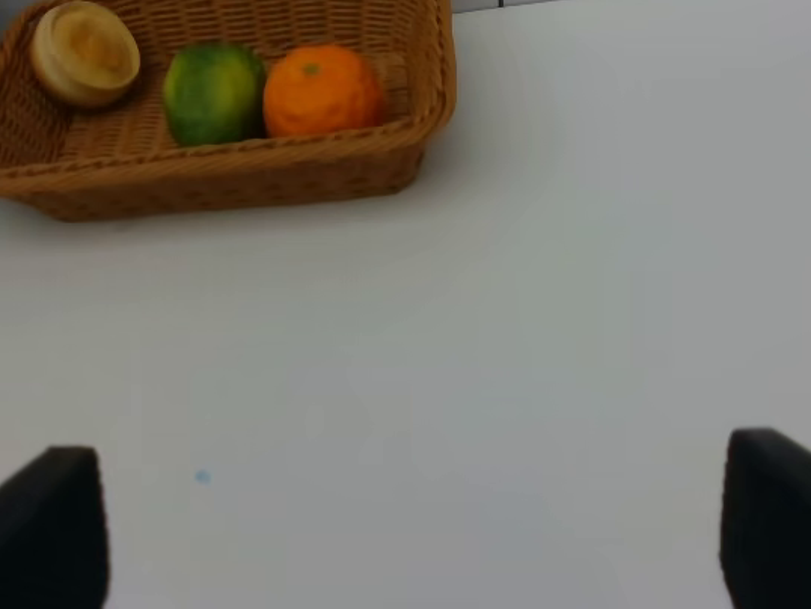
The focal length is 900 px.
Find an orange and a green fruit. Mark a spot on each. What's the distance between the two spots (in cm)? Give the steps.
Orange: at (324, 89), depth ≈ 52.5 cm
Green fruit: at (213, 88), depth ≈ 54.0 cm
Difference across the image ≈ 6.7 cm
Depth difference = 54.0 - 52.5 = 1.5 cm
Straight-line distance = √(difference across the image² + depth difference²) = √(6.7² + 1.5²) = 6.9 cm
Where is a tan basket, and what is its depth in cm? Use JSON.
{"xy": [76, 165], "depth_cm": 51.3}
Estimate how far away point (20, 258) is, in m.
0.563
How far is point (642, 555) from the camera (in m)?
0.385
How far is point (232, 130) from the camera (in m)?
0.542
